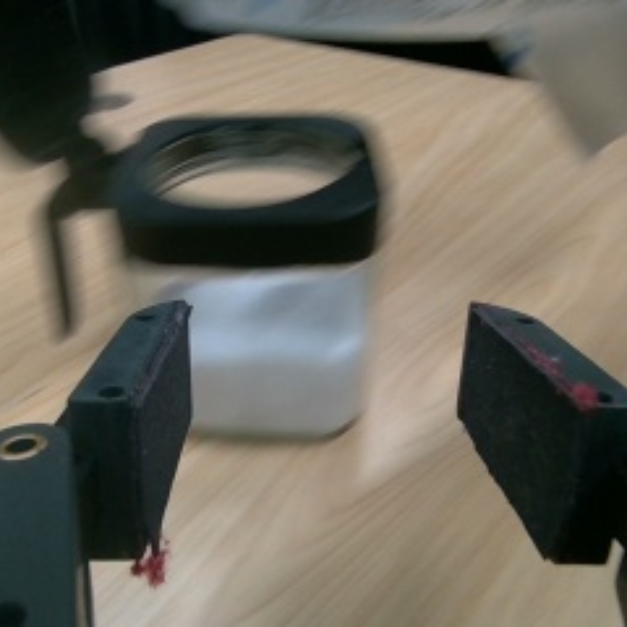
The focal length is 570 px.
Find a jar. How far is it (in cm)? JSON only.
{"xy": [262, 325], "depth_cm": 15.7}
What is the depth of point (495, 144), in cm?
37.2
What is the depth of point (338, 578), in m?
0.148
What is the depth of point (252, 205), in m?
0.137
